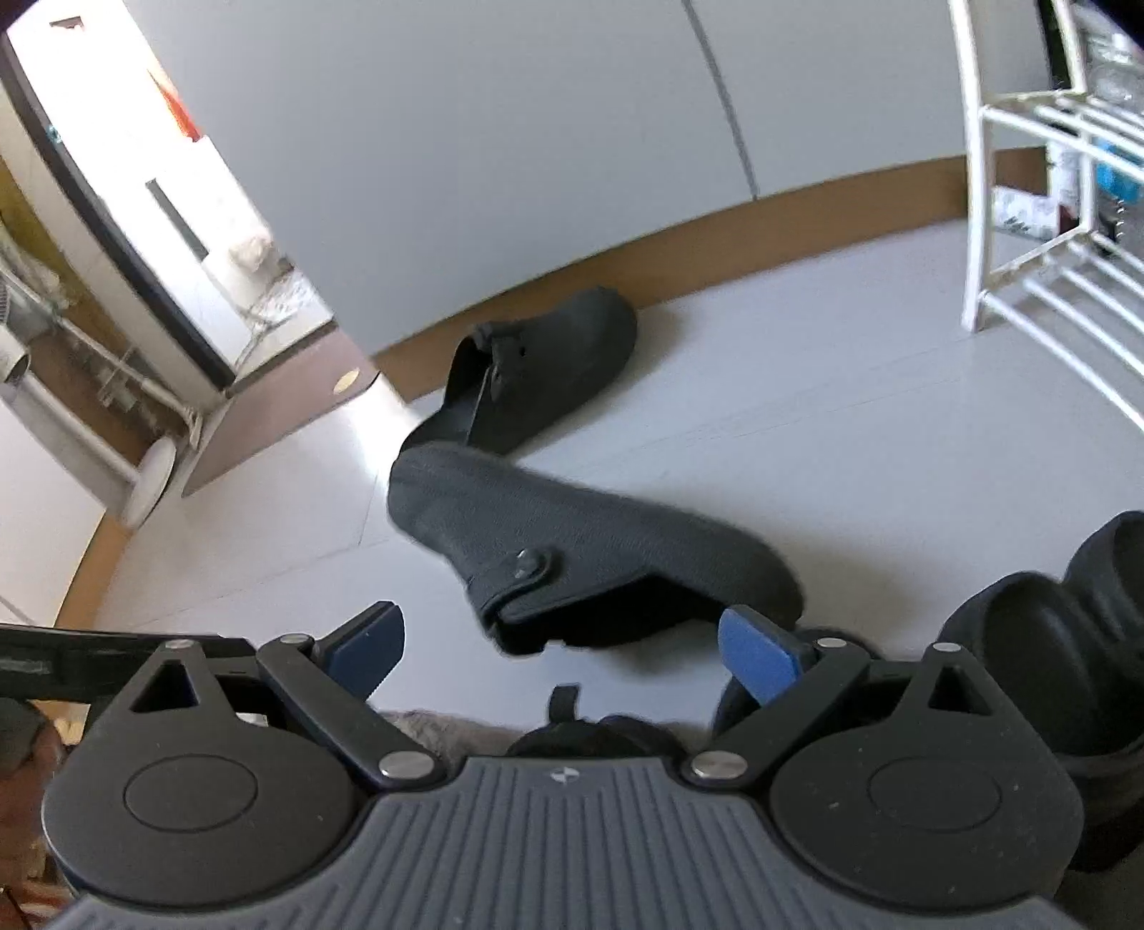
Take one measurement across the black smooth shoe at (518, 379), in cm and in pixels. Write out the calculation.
Real size ≈ 11.8 cm
Edge pixels: (482, 324), (548, 425)
Apparent size = √((548 - 482)² + (425 - 324)²) = 121 px
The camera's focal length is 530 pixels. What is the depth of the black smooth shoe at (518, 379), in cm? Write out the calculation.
Depth = focal length × real size / apparent size = 530 × 11.8 / 121 = 51.7 cm
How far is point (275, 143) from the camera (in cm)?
39.9
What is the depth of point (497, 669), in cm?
37.1
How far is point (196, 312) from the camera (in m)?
1.105
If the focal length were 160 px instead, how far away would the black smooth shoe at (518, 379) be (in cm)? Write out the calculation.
Depth = focal length × real size / apparent size = 160 × 11.8 / 121 = 15.6 cm
